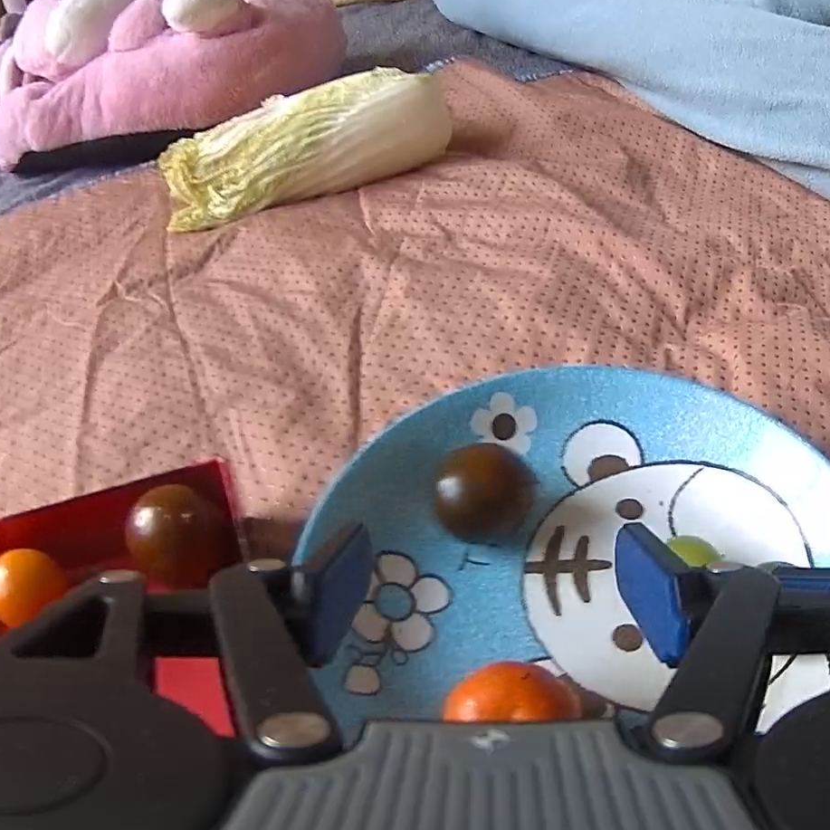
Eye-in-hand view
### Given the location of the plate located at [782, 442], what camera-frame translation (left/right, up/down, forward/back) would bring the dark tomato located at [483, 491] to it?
Right 4.6 inches, up 0.5 inches, forward 0.7 inches.

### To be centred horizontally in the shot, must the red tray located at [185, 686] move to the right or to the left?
Right.

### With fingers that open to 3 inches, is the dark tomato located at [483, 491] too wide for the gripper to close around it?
No.

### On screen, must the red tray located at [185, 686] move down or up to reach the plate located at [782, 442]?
Up.

